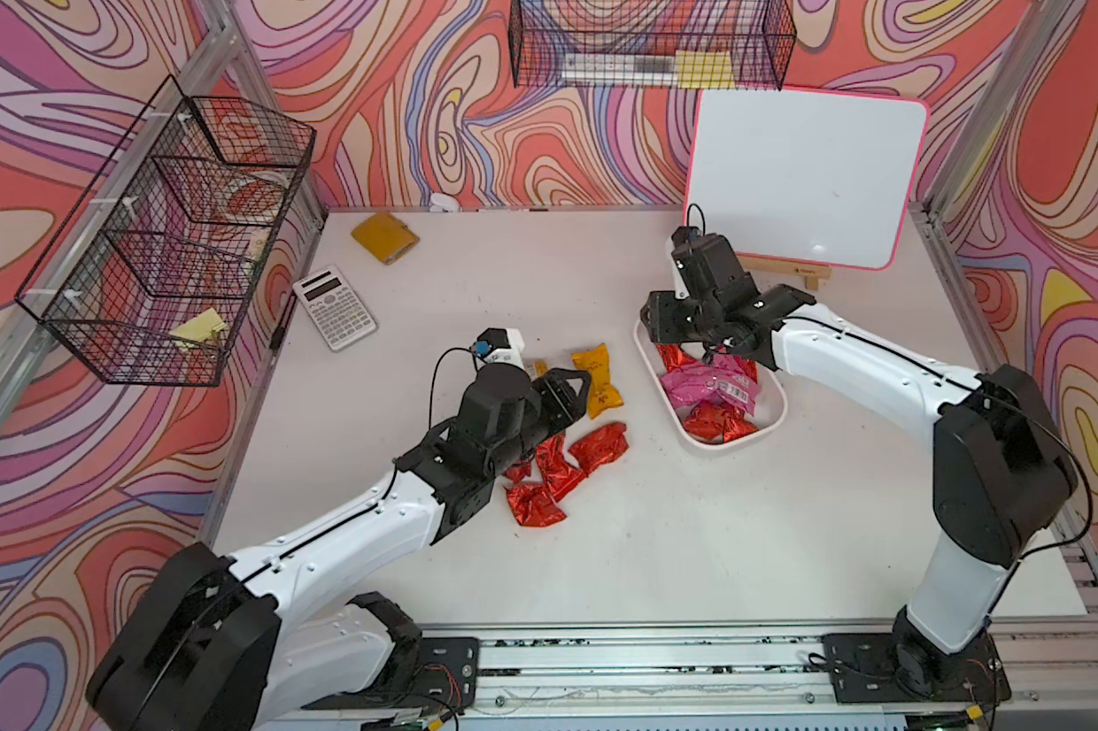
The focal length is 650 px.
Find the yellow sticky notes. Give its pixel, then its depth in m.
(699, 69), 0.836 m
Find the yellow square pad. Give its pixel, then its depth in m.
(388, 238), 1.180 m
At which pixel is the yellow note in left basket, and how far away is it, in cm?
(205, 327), 72.6 cm
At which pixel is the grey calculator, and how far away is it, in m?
(332, 305), 1.068 m
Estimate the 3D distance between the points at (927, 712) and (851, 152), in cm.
75.9
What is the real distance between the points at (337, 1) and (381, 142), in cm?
25.7
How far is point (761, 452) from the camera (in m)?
0.921
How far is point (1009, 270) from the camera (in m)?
1.058
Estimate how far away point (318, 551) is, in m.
0.489
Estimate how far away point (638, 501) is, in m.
0.884
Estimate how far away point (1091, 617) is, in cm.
79.8
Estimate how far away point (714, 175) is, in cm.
106.4
